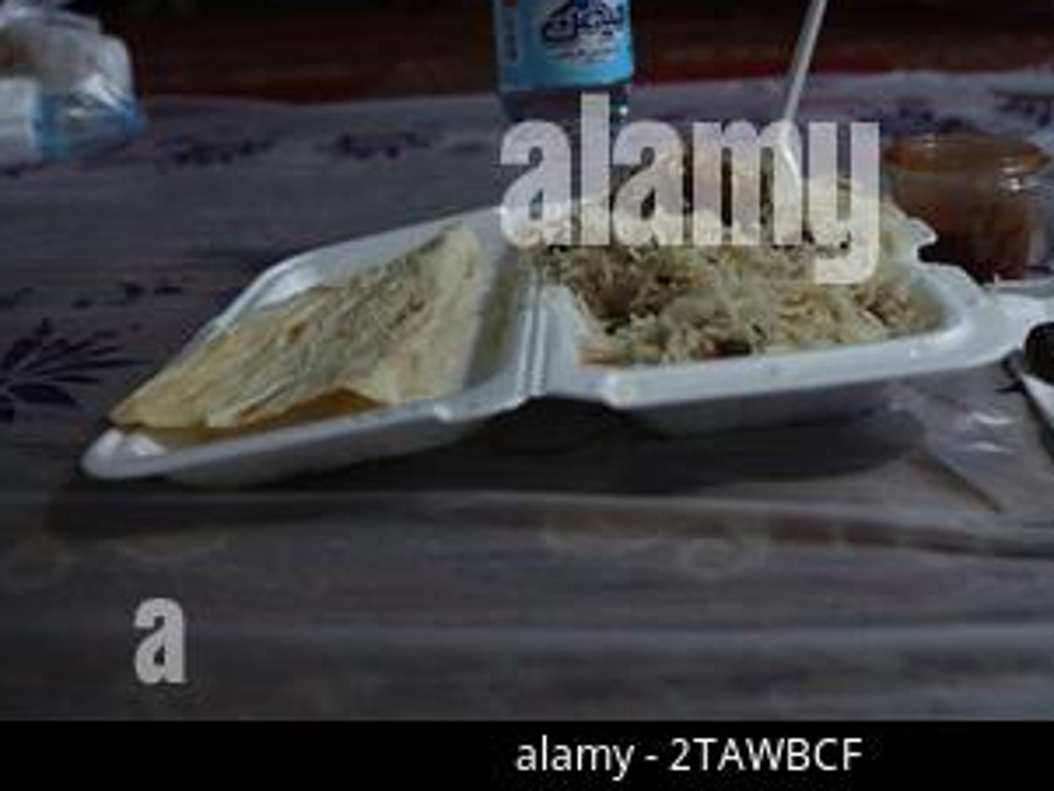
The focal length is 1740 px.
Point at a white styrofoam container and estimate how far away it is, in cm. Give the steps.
Pixel: (555, 369)
Endpoints: (85, 453), (1010, 334)
Size in pixels = sqrt((1010 - 85)**2 + (453 - 334)**2) = 933 px
Actual size ~ 36.4 cm
Depth = focal length * actual size / size in pixels = 1740 * 36.4 / 933 = 67.9 cm
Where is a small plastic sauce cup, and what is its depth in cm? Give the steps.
Pixel: (971, 197)
Endpoints: (901, 138), (1027, 250)
Size in pixels = sqrt((1027 - 901)**2 + (250 - 138)**2) = 169 px
Actual size ~ 8.5 cm
Depth = focal length * actual size / size in pixels = 1740 * 8.5 / 169 = 87.5 cm
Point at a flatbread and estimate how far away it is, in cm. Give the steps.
Pixel: (330, 348)
Endpoints: (117, 421), (481, 292)
Size in pixels = sqrt((481 - 117)**2 + (421 - 292)**2) = 386 px
Actual size ~ 16.3 cm
Depth = focal length * actual size / size in pixels = 1740 * 16.3 / 386 = 73.5 cm
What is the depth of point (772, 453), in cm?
71.1
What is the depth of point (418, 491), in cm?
69.3
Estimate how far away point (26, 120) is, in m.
1.263
